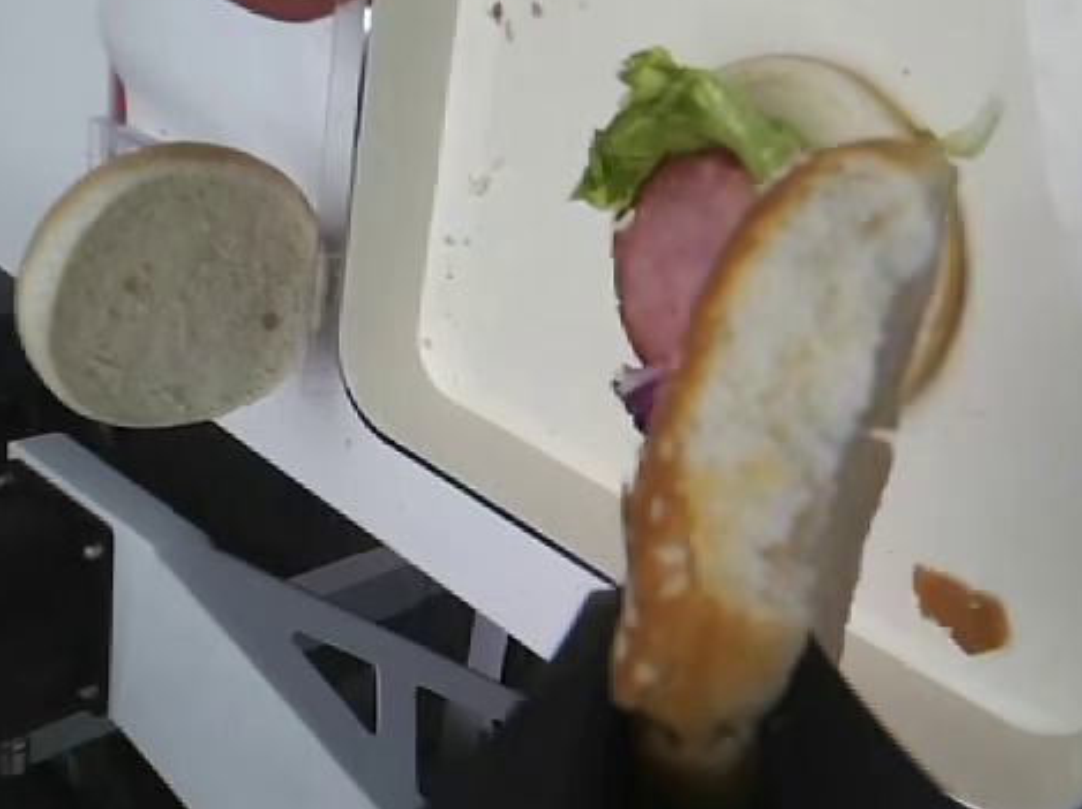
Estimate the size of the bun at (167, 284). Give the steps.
True size ~ 8.7 cm
Opposite edges: (19, 284), (314, 284)
Size in the image = 314 - 19 = 295 px
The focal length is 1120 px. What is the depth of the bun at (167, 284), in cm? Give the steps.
Distance from the camera = focal length * true size / size in the image = 1120 * 8.7 / 295 = 33.0 cm
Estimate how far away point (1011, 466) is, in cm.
25.2
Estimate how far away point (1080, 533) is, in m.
0.25
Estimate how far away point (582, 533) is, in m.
0.32
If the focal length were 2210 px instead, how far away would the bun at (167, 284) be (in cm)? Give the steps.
Distance from the camera = focal length * true size / size in the image = 2210 * 8.7 / 295 = 65.2 cm
